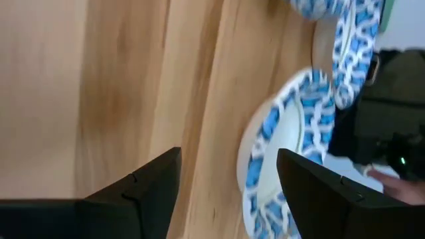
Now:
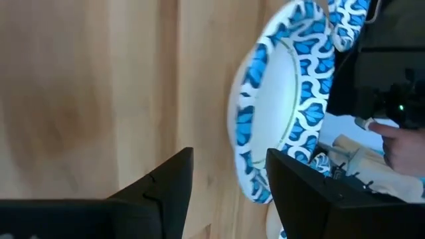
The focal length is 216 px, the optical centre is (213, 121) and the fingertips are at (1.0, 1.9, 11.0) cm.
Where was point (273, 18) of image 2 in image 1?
[287, 85]
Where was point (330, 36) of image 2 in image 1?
[332, 97]
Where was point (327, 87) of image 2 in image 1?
[326, 138]
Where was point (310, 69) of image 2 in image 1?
[313, 122]
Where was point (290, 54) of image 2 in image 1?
[297, 110]
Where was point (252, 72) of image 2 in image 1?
[266, 127]
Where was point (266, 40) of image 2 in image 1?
[279, 102]
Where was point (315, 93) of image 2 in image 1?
[316, 143]
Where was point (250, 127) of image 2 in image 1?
[258, 174]
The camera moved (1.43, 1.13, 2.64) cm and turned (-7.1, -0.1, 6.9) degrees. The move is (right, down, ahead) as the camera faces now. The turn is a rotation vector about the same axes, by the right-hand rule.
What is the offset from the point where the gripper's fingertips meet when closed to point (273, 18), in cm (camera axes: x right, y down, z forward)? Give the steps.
In image 1: (287, 85)
Lens distortion: small
With the camera's turn undone = (287, 85) rotated by (7.1, 0.1, -6.9) degrees = (283, 48)
Disparity in y = 48 - 18 = 30 px
Pixels from centre = 48 - 121 = -73 px
Depth = (focal length · move down - pixels from centre · move ahead) / disparity = (216 · 1.13 - (-73) · 2.64) / 30 = (244.08 - (-192.72)) / 30 = 436.8 / 30 = 14.6 cm
Right of the camera = (x - centre x) · depth / focal length = (273 - 213) · 14.6 / 216 = 4.1 cm
Down from the camera = (y - centre y) · depth / focal length = (18 - 121) · 14.6 / 216 = -7.0 cm
Offset = (right, down, depth) - fingertips = (4.1, -7.0, 14.6) - (1.0, 1.9, 11.0) = (3.1, -8.9, 3.6) cm
Between the fingers? no
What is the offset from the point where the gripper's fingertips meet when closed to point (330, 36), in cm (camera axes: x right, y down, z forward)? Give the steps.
In image 1: (332, 97)
Lens distortion: small
With the camera's turn undone = (332, 97) rotated by (7.1, 0.1, -6.9) degrees = (330, 55)
Disparity in y = 55 - 36 = 19 px
Pixels from centre = 55 - 121 = -66 px
Depth = (focal length · move down - pixels from centre · move ahead) / disparity = (216 · 1.13 - (-66) · 2.64) / 19 = (244.08 - (-174.24)) / 19 = 418.32 / 19 = 22.0 cm
Right of the camera ≈ 12.0 cm
Down from the camera ≈ -8.8 cm
Offset = (right, down, depth) - fingertips = (12.0, -8.8, 22.0) - (1.0, 1.9, 11.0) = (11.0, -10.7, 11.0) cm
Between the fingers? no
